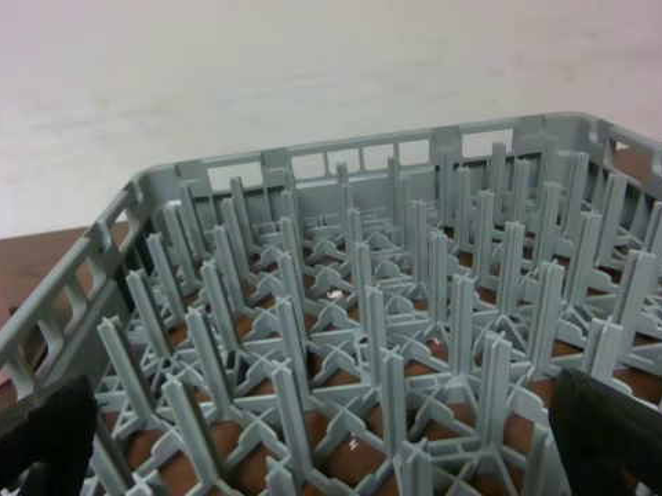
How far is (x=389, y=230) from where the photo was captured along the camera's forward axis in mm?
470

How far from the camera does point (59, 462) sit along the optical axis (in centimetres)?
7.7

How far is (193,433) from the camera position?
0.23 meters

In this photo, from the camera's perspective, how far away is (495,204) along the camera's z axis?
473 millimetres

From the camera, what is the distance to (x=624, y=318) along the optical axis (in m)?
0.30

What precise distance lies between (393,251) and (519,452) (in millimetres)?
220

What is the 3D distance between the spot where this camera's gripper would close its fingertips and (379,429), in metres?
0.20

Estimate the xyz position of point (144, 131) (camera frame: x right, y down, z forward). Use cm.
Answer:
(-23.6, -14.7, 55.8)

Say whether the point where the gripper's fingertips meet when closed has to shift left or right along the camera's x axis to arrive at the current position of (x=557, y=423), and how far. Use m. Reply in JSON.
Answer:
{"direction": "right", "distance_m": 0.045}

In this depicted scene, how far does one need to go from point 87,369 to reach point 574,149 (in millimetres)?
505

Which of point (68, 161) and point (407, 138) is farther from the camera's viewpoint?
point (68, 161)

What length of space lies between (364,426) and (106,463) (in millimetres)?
148

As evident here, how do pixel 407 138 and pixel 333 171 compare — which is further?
pixel 333 171

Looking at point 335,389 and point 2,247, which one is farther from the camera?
point 2,247

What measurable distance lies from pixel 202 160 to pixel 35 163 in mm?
251

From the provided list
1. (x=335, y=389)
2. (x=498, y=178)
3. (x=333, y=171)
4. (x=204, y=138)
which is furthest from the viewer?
(x=204, y=138)

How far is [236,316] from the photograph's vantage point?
0.39 m

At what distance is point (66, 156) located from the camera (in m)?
0.56

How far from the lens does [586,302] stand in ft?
1.11

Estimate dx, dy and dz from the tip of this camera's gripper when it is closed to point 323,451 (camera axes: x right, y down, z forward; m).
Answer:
(-0.003, 0.086, 0.169)

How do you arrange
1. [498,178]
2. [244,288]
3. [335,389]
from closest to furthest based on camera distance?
[335,389], [244,288], [498,178]

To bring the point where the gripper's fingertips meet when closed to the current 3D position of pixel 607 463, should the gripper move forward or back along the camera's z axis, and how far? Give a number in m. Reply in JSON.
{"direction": "back", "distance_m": 0.022}

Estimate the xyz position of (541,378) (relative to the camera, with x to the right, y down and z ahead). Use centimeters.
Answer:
(13.9, 8.6, 29.7)

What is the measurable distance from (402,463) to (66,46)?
1.821ft

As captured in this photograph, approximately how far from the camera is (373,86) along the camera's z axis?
561mm

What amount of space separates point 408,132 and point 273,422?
33.3 cm

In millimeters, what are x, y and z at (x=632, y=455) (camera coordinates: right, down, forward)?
(45, 31, 67)
